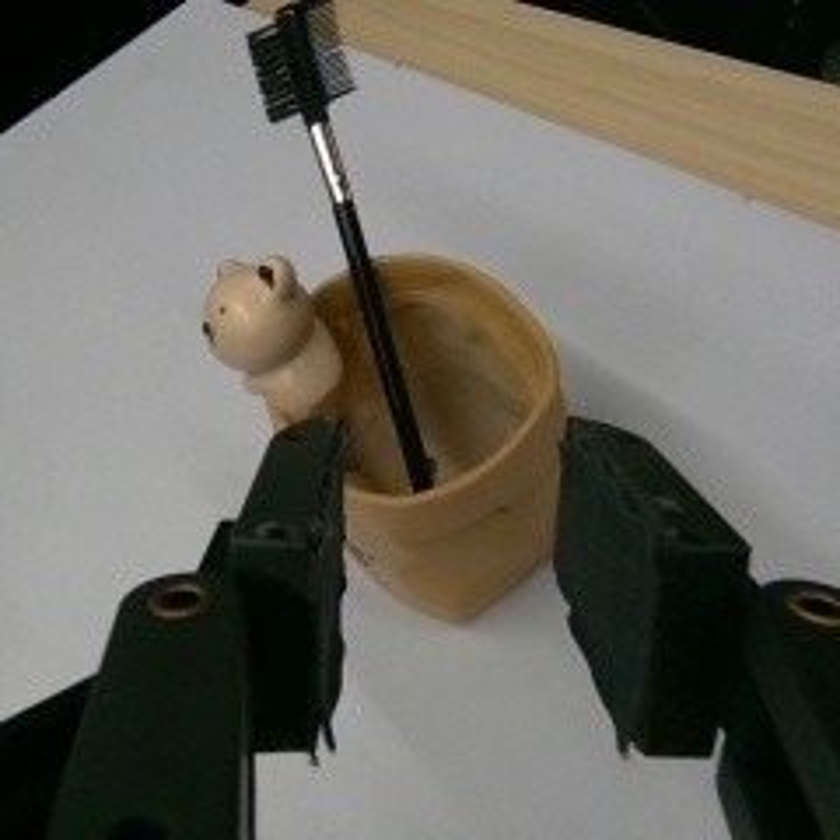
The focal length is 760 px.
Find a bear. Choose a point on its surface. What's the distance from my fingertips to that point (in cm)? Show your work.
Where the fingertips would meet: pixel (436, 478), depth ≈ 11.2 cm
Bear: pixel (267, 334), depth ≈ 17.2 cm
Forward = object depth - fingertip depth = 17.2 - 11.2 = 6.0 cm
Right of the fingertips ≈ -3.3 cm
Down from the fingertips ≈ -2.8 cm
Total distance = √(forward² + right² + down²) = √(6.0² + (-3.3)² + (-2.8)²) = 7.4 cm
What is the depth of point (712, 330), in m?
0.254
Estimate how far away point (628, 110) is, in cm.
36.6
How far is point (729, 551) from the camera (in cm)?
7.2
